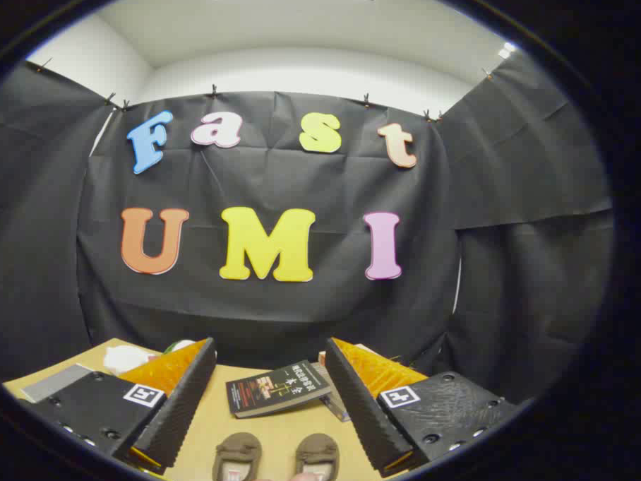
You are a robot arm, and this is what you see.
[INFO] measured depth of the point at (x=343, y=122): 0.957 meters
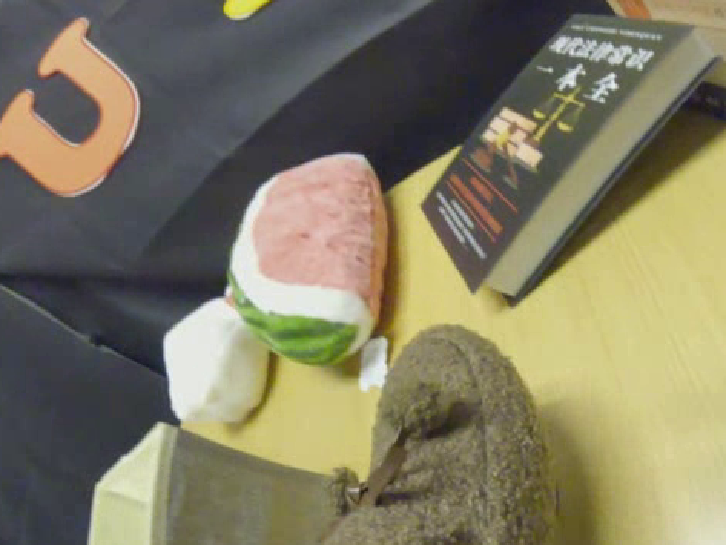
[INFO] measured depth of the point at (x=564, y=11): 0.534 meters
